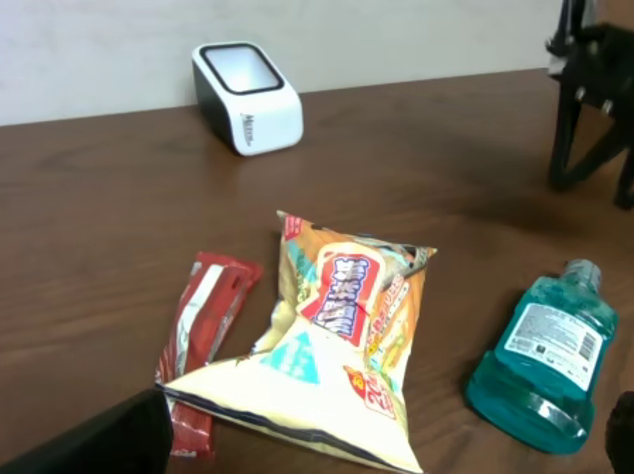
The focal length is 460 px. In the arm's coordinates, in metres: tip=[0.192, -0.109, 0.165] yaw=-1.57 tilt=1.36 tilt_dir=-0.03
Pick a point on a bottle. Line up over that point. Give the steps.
Bottle: pixel (531, 387)
Where the gripper would land: below the image
Offset right in the image ≈ 0.105 m
Offset up in the image ≈ 0.108 m
Image right, in the arm's axes = (cos(yaw), sin(yaw)) = (cos(-1.57), sin(-1.57)) = (0.001, -1.000)
Image up, in the arm's axes = (-sin(yaw), cos(yaw)) = (1.000, 0.001)
Move = offset right × image right + offset up × image up = 0.105 × (0.001, -1.000) + 0.108 × (1.000, 0.001) = (0.108, -0.105) m
New position = tip + move = (0.192, -0.109) + (0.108, -0.105) = (0.300, -0.214) m
Distance to move = √(0.108² + (-0.105)²) = 0.151 m
Already lined up (within 0.02 m)? 0.151 ≥ 0.02, so no
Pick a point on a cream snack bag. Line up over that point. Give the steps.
Cream snack bag: pixel (312, 390)
Where the gripper would land: below the image
Offset right in the image ≈ -0.020 m
Offset up in the image ≈ 0.090 m
Image right, in the arm's axes = (cos(yaw), sin(yaw)) = (cos(-1.57), sin(-1.57)) = (0.001, -1.000)
Image up, in the arm's axes = (-sin(yaw), cos(yaw)) = (1.000, 0.001)
Move = offset right × image right + offset up × image up = -0.020 × (0.001, -1.000) + 0.090 × (1.000, 0.001) = (0.090, 0.020) m
New position = tip + move = (0.192, -0.109) + (0.090, 0.020) = (0.282, -0.089) m
Distance to move = √(0.090² + 0.020²) = 0.092 m
Already lined up (within 0.02 m)? 0.092 ≥ 0.02, so no
